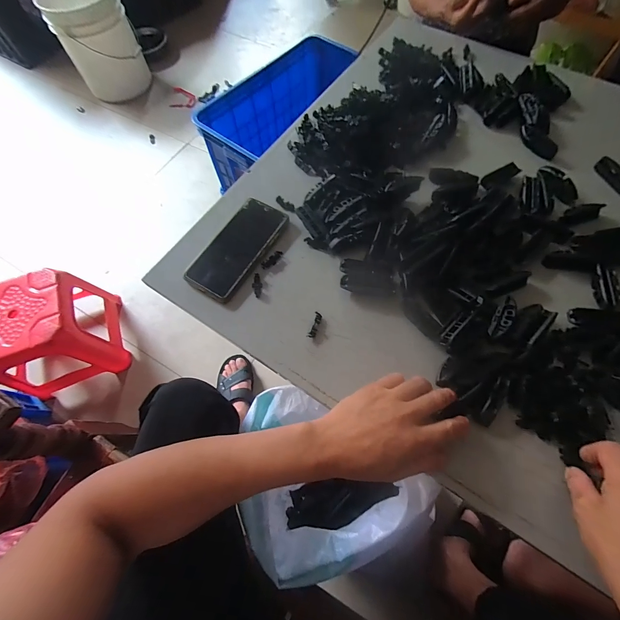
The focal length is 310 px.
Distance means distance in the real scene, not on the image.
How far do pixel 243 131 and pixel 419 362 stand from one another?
1.057 m

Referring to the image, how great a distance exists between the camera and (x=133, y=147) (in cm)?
125.4

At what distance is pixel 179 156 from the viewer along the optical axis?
1265 mm

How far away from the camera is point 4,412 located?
414mm

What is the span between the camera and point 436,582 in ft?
1.896

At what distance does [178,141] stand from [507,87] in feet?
3.974

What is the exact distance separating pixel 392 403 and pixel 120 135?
5.136 ft

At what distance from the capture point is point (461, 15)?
2.074ft

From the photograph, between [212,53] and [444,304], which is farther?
[212,53]

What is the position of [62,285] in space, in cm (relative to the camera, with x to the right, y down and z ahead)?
(-62.7, -6.1, 78.2)

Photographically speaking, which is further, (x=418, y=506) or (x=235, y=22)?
(x=235, y=22)

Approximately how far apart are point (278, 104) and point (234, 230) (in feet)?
3.076

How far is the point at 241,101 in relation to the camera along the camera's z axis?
103.4 cm

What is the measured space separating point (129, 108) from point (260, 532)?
1746 millimetres

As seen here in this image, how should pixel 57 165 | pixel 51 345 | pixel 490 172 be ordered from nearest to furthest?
pixel 490 172
pixel 51 345
pixel 57 165

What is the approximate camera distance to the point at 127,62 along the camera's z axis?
129.6 cm

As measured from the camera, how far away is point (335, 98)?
57.3 cm

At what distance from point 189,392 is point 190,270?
6.48 inches

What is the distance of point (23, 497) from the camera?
0.557 m

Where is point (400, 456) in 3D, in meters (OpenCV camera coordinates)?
(0.087, 0.141, 0.297)

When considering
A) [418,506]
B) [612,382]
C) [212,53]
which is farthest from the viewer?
[212,53]

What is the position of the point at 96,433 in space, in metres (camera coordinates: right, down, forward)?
(-0.417, 0.241, 0.605)
